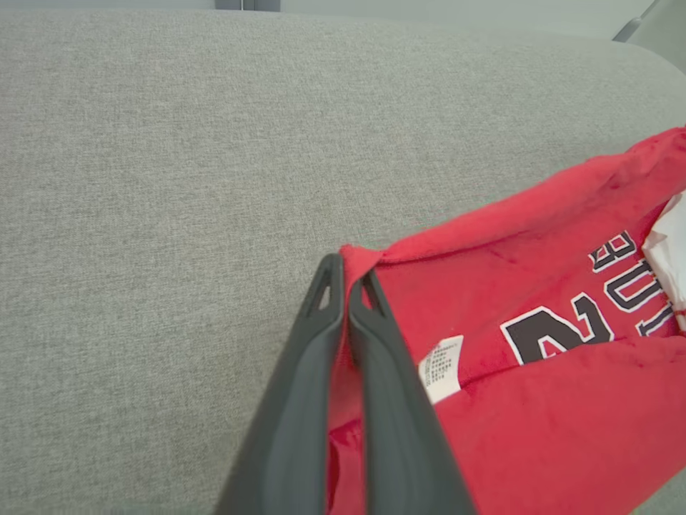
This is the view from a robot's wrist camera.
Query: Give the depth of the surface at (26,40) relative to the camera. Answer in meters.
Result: 0.223 m
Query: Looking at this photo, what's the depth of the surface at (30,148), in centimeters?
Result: 18.7 cm
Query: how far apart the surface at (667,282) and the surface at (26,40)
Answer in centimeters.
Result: 49.1 cm
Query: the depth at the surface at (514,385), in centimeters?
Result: 18.9 cm
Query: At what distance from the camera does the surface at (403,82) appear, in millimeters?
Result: 282 mm
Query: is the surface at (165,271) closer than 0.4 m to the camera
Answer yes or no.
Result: yes
